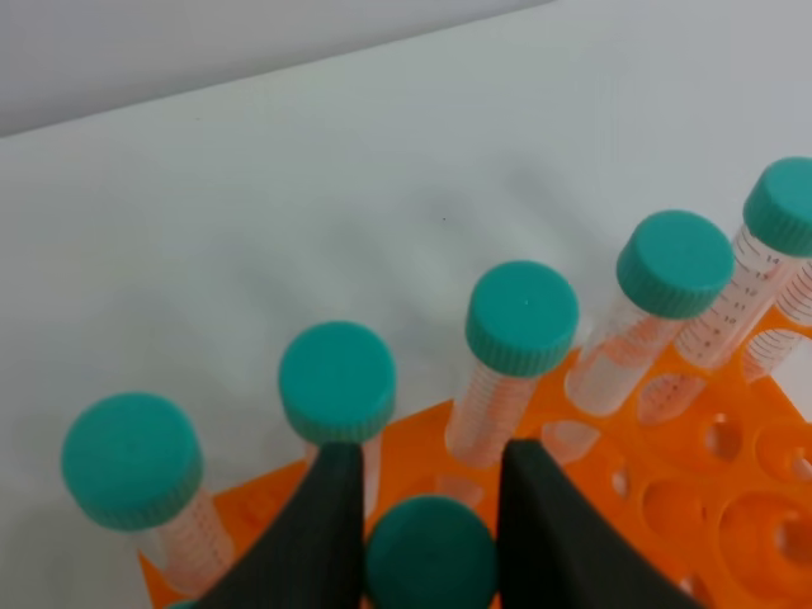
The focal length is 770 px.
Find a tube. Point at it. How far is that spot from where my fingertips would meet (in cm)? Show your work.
Where the fingertips would meet: at (434, 495), depth ≈ 12.4 cm
Tube: at (429, 557), depth ≈ 10.6 cm
Forward = object depth − fingertip depth = 10.6 − 12.4 = -1.8 cm
Right of the fingertips ≈ -0.1 cm
Down from the fingertips ≈ 0.4 cm
Distance = √(forward² + right² + down²) = √((-1.8)² + (-0.1)² + 0.4²) = 1.8 cm
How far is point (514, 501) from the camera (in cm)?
10.7
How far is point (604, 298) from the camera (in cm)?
27.7
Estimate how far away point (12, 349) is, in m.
0.25
